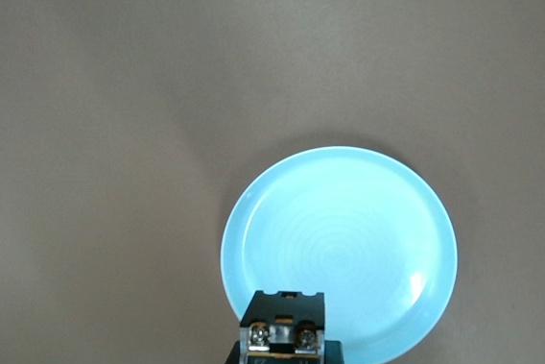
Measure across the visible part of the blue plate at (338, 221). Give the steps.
Actual size ≈ 18.5 cm
Opposite edges: (238, 200), (447, 301)
Size in the image = √((447 − 238)² + (301 − 200)²) = 232 px
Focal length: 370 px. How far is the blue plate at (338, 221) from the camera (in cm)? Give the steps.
Depth = focal length × actual size ÷ size in the image = 370 × 18.5 ÷ 232 = 29.5 cm
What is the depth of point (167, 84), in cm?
28.6
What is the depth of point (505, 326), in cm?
32.1
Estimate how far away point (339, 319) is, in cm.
32.0
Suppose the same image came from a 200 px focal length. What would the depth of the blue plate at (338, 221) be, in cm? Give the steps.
Depth = focal length × actual size ÷ size in the image = 200 × 18.5 ÷ 232 = 15.9 cm
